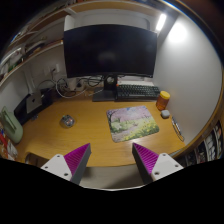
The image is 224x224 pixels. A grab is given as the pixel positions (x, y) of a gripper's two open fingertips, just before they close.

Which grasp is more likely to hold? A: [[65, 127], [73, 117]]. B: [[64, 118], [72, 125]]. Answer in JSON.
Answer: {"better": "A", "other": "finger_hits_object"}

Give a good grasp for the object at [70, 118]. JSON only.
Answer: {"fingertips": [[63, 125], [72, 116]]}

